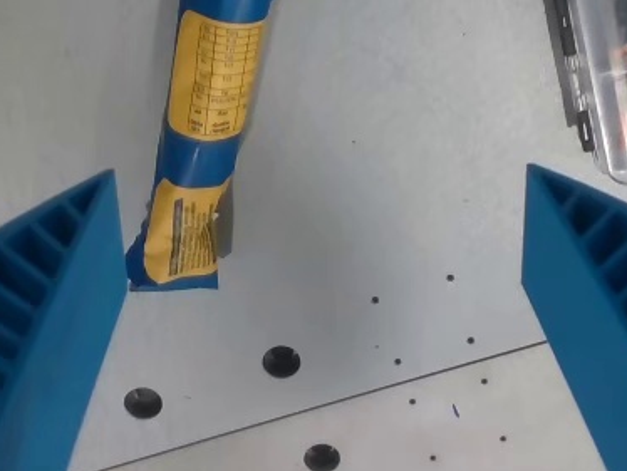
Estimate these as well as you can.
Q1. Report the depth value at the point at (361, 255). In millimetres, please. A rough figure will do. Answer in JSON.
A1. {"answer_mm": 462}

Q2. How much is the distance from the point at (433, 310) to the grey metal bench at (393, 71)? In millimetres, please. A rough figure will do. Answer in JSON.
A2. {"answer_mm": 121}

Q3. From the point at (361, 255), how far is the yellow printed label at (212, 129)? In millimetres, please. A rough figure will do. Answer in JSON.
A3. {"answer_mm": 105}

Q4. In terms of distance to the camera, which is greater: the point at (7, 280) or the grey metal bench at (393, 71)? Answer in JSON.
A4. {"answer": "grey metal bench at (393, 71)"}

Q5. What's the 3D distance the point at (208, 207) to the point at (456, 253)? In millimetres, please. A rough figure will do. Answer in JSON.
A5. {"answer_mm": 121}

Q6. Checking: how far is the yellow printed label at (212, 129) from my camera right now? In millimetres, please. A rough figure will do. Answer in JSON.
A6. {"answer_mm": 393}

Q7. please estimate depth for the point at (126, 185)
In millimetres, please. A rough figure will do. Answer in JSON.
A7. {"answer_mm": 443}

Q8. The point at (126, 185) and the point at (537, 139): distance? In millimetres, please. A rough figure will do. Answer in JSON.
A8. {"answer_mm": 179}

